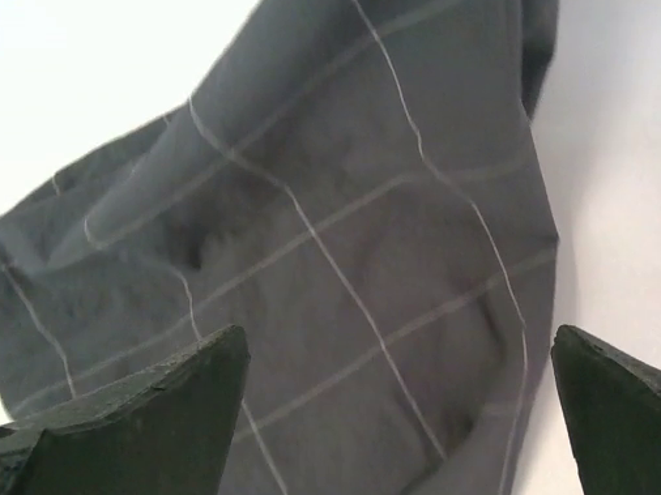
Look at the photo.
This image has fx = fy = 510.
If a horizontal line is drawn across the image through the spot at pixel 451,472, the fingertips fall above it.
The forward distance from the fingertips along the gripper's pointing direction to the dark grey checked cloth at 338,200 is 15.4 centimeters.
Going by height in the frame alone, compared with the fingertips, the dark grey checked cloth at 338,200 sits higher.
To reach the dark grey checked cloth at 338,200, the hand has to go left.
